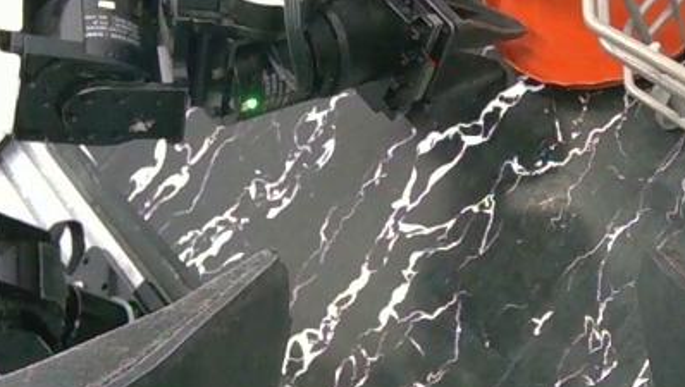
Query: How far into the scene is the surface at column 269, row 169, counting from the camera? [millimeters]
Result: It's roughly 607 mm from the lens.
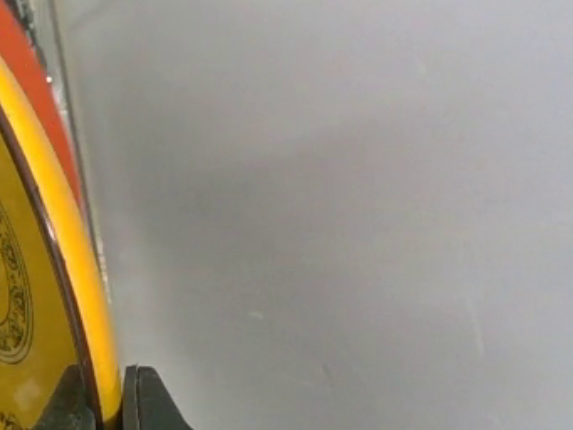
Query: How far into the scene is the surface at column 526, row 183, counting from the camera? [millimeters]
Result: It's roughly 287 mm from the lens.
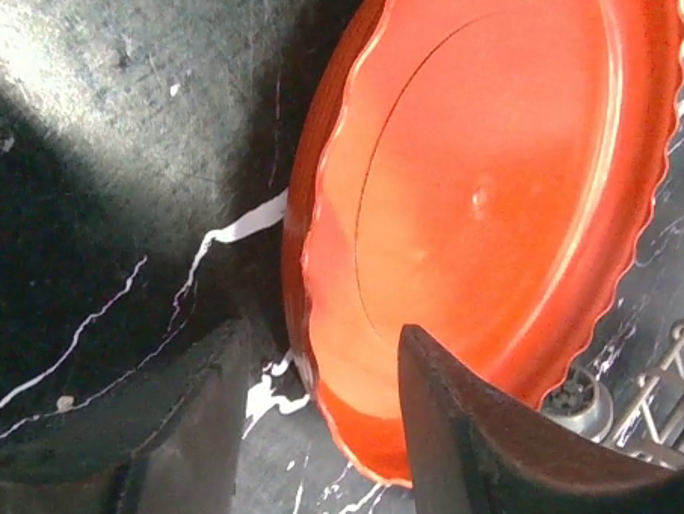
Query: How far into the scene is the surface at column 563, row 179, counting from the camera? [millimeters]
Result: It's roughly 228 mm from the lens.
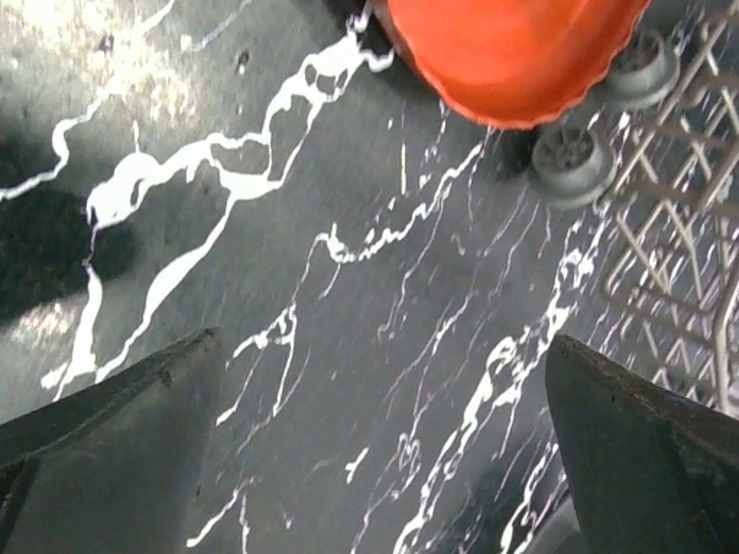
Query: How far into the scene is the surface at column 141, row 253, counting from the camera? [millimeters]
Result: It's roughly 161 mm from the lens.
